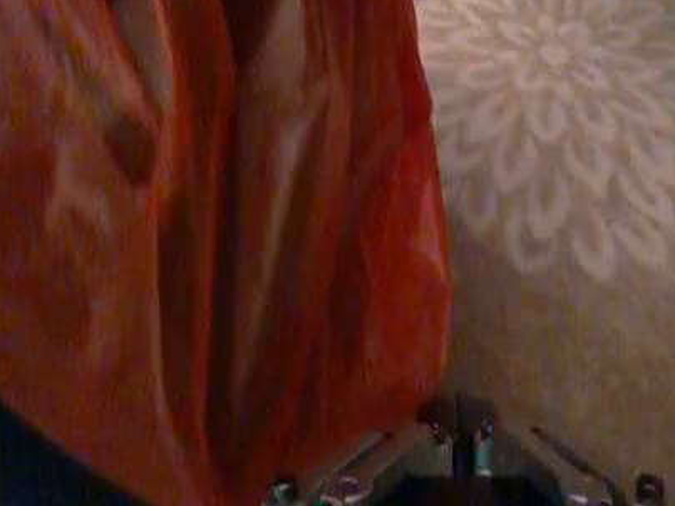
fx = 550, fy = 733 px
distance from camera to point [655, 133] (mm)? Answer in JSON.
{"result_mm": 466}

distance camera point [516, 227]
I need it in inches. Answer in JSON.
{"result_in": 17}

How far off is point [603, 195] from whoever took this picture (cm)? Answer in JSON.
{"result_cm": 43}

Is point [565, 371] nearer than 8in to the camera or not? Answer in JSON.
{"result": false}

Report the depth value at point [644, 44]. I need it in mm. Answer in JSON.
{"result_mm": 538}

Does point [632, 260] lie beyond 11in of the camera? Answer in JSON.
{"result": true}

